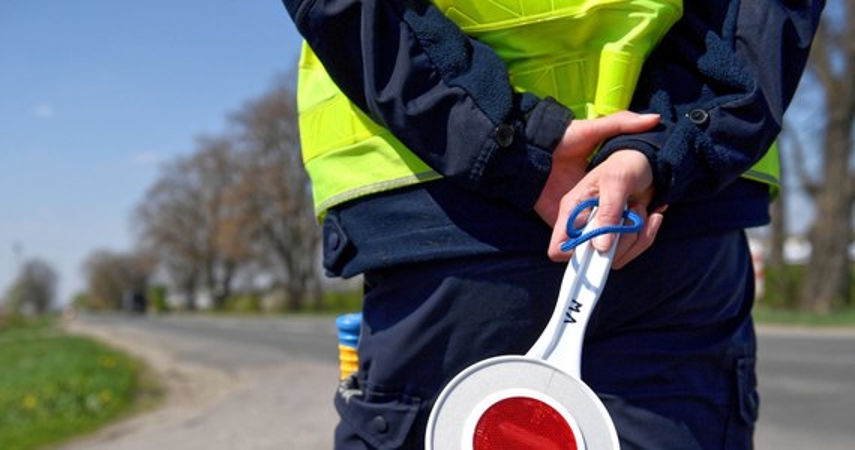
What is the distance between the camera and the yellow and blue object on belt at (348, 342)? Answer in m. Roughly is fine.
Estimated at 1.3 m.

What is the true 3D distance from the surface at (719, 98) to the yellow and blue object on belt at (348, 342)? Answer in m. Roughly is fine.
Straight line: 0.4 m.

Estimate how far the jacket cuff at (534, 150) lies from the blue cord loop at (597, 231) in the physical scene. Answer in m. Roughly is fine.
Straight line: 0.1 m.

So how far away from us is the blue cord loop at (597, 231) in this picture? Answer in m. Roughly is fine.
Approximately 1.2 m.

Find the distance between the jacket cuff at (534, 150) and the camera. Answer in m. Roughly is fine.
It's about 1.2 m away.

Report the depth value at the surface at (731, 335). Answer in m. Roughly is fine.
It's 1.2 m away.

How much distance separates the camera from the surface at (719, 98)? Answer in m. Roughly is fine.
Maybe 1.2 m.

Give me the depth of the surface at (416, 27). Answer in m. Roughly is fine.
Somewhere near 1.2 m.

